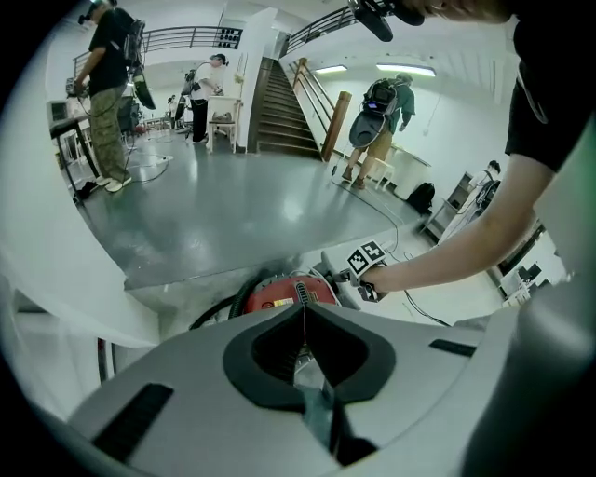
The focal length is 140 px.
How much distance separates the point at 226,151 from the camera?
1.648 metres

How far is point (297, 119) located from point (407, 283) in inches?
121.96

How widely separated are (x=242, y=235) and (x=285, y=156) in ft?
5.600

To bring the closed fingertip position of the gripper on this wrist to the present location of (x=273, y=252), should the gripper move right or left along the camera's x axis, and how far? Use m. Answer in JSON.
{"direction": "left", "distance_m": 0.133}

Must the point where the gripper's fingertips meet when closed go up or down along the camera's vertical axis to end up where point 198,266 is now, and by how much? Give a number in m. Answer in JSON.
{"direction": "down", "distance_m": 0.077}

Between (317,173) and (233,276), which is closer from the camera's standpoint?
(233,276)

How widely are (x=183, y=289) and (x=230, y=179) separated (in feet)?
3.111

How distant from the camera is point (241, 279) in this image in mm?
630

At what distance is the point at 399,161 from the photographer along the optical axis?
6.932 ft

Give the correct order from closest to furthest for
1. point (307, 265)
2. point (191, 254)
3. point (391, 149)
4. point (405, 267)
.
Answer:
point (405, 267) → point (191, 254) → point (307, 265) → point (391, 149)

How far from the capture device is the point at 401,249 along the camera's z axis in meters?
1.507

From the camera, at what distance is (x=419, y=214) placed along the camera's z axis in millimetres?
1836

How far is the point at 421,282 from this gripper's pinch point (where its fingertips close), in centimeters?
31.4

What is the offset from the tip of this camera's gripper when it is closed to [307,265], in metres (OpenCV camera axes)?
(0.045, 0.110, 0.694)

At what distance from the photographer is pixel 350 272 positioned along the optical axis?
38.6 cm

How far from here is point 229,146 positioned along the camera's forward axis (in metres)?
1.829

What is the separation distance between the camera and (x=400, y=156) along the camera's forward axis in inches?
80.33

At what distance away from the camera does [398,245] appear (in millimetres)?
1537

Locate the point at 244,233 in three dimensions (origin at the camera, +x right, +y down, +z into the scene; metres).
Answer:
(-0.290, -0.019, 0.723)

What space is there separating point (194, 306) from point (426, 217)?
3110 millimetres

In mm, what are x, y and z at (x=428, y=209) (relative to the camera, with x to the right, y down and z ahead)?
(2287, -489, 1926)

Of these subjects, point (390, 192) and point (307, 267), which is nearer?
point (307, 267)

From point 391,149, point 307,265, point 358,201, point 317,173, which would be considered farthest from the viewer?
point 391,149

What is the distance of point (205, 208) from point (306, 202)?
730 mm

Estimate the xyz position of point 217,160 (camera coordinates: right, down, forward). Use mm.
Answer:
(-920, -867, 1352)

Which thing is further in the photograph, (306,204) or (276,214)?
(306,204)

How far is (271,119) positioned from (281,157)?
96.8cm
